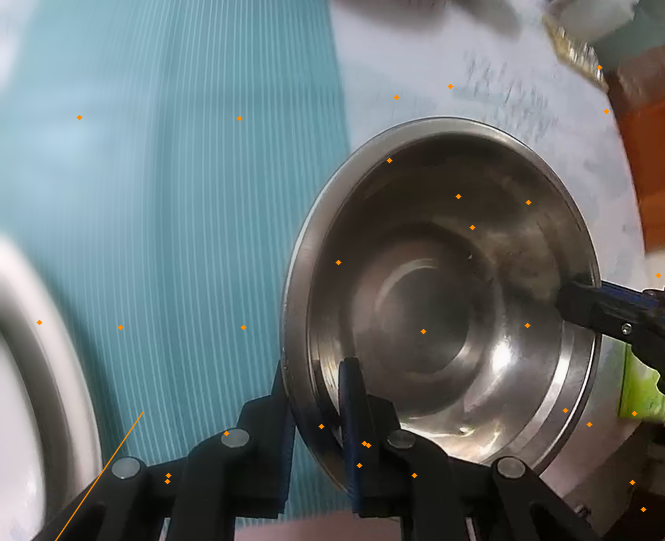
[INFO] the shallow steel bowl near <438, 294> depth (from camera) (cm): 15.0
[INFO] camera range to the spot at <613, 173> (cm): 29.4
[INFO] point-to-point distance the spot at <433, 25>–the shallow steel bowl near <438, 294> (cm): 22.3
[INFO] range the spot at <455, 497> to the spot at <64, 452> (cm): 17.4
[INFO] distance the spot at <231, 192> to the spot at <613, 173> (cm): 38.9
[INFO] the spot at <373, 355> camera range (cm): 14.1
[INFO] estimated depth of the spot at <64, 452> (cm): 12.2
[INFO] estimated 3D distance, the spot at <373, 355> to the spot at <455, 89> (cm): 19.9
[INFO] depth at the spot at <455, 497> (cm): 5.7
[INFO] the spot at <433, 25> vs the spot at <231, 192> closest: spot at <231, 192>
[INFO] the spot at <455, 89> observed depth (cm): 22.5
